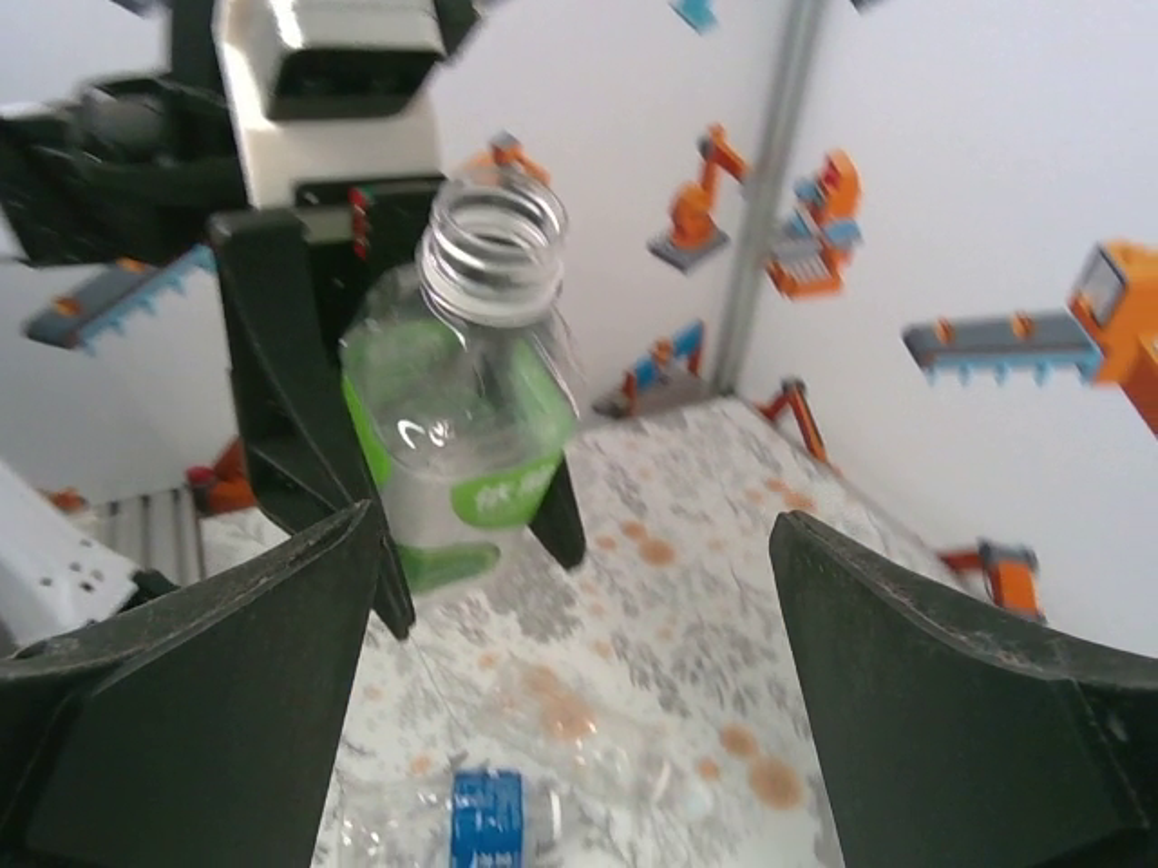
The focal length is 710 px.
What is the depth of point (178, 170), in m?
0.249
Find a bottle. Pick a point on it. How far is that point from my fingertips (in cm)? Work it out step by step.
Where the fingertips would meet: pixel (574, 522), depth: about 14.9 cm
Bottle: pixel (476, 818), depth: about 45.9 cm
Forward = object depth - fingertip depth = 45.9 - 14.9 = 31.0 cm
Right of the fingertips: about -6.7 cm
Down from the fingertips: about 23.3 cm
Distance = sqrt(forward^2 + right^2 + down^2) = sqrt(31.0^2 + (-6.7)^2 + 23.3^2) = 39.4 cm
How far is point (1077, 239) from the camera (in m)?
0.620
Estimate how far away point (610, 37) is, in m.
0.732
